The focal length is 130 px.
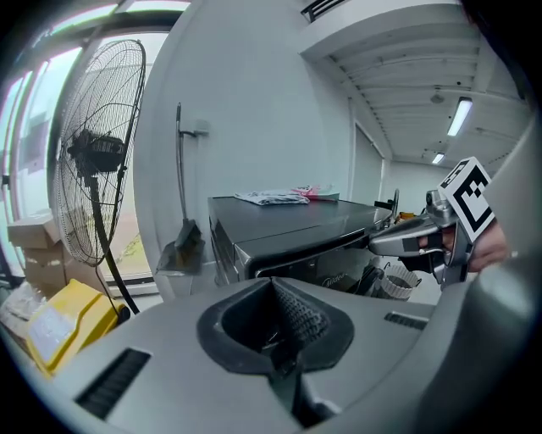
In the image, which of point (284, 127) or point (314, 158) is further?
point (314, 158)

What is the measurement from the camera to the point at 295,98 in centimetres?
96.0

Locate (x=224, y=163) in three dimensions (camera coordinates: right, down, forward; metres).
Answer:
(-0.286, -0.325, 0.775)

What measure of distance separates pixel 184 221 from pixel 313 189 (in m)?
0.692

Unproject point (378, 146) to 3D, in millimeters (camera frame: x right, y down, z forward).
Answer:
(3123, -1901, 2703)

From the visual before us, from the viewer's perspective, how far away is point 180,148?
571 mm

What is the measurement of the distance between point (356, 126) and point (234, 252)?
9.988 ft

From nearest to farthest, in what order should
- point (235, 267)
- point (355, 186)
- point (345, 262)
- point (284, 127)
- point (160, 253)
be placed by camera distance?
point (235, 267) < point (345, 262) < point (160, 253) < point (284, 127) < point (355, 186)

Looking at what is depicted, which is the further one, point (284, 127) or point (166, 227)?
point (284, 127)

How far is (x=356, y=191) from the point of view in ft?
7.220

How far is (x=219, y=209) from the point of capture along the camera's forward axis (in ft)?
0.899

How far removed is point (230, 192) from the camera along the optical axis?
83.9 cm

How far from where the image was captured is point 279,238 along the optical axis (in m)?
0.156

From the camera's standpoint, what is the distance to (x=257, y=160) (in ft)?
2.947

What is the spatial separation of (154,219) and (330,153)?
1.821m

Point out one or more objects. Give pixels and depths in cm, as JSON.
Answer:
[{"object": "detergent drawer", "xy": [284, 269], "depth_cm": 12.9}]

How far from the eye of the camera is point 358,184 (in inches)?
87.64

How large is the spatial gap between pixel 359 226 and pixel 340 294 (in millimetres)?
164
